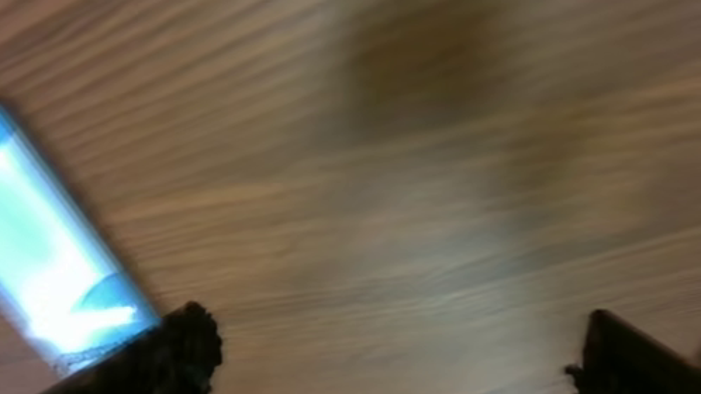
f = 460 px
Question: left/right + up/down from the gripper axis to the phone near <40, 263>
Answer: Left: 19.6 cm, down: 7.9 cm.

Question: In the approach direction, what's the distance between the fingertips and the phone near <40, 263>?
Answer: 12.5 cm.

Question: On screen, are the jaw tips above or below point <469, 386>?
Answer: Above.

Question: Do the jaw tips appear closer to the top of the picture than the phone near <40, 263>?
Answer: No.

